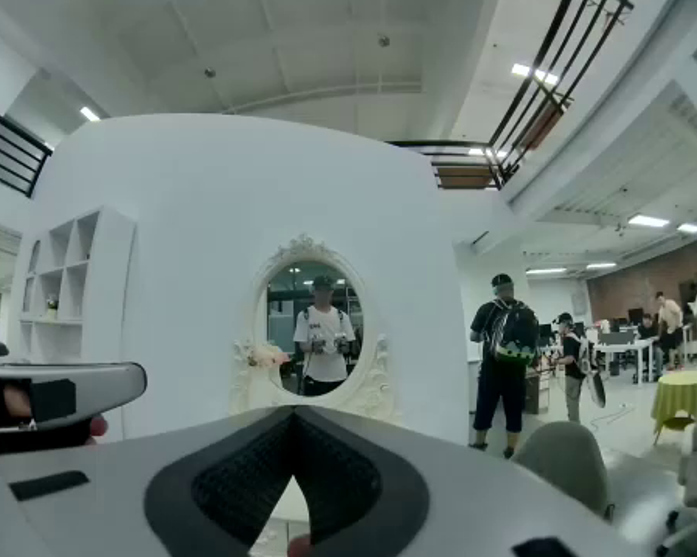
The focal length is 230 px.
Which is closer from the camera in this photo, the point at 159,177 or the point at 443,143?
the point at 159,177

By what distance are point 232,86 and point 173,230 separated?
4437mm

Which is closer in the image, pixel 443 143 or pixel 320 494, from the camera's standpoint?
pixel 320 494

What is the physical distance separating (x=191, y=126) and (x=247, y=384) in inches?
66.47

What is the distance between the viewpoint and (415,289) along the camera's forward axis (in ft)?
3.092

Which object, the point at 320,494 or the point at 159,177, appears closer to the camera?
the point at 320,494

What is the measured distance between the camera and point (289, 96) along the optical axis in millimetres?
3922

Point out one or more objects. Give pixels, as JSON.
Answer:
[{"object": "mirror", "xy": [311, 323]}]

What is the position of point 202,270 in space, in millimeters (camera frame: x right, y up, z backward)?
(-673, 45, -955)

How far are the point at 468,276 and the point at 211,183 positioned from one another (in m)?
3.839

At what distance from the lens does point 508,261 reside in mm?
3820

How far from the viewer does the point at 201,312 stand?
91.1cm

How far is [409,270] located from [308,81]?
469.0cm

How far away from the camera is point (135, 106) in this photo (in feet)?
9.236

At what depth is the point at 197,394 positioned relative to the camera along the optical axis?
81.8 cm

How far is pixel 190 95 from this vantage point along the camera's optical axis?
3.327 meters

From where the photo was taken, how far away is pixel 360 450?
0.064m

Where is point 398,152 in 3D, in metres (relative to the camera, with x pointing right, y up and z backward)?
(0.267, 0.634, -1.140)
